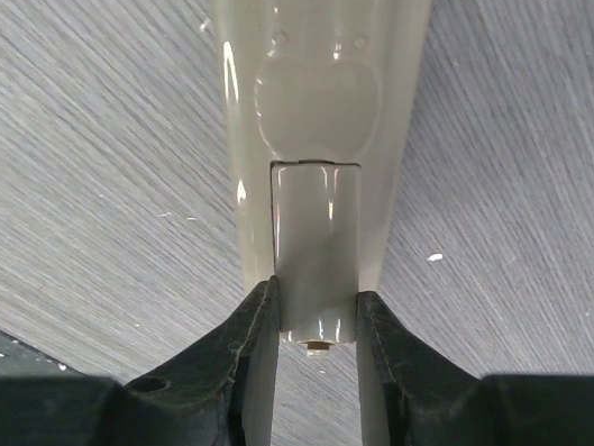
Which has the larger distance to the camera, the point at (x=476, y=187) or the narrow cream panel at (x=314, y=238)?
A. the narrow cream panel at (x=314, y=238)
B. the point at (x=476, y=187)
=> B
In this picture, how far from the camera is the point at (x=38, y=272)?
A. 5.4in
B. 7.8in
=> B
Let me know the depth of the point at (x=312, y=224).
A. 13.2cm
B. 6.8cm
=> A
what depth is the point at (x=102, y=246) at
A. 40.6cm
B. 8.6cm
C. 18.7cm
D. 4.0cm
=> C
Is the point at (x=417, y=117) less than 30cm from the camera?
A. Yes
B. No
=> A
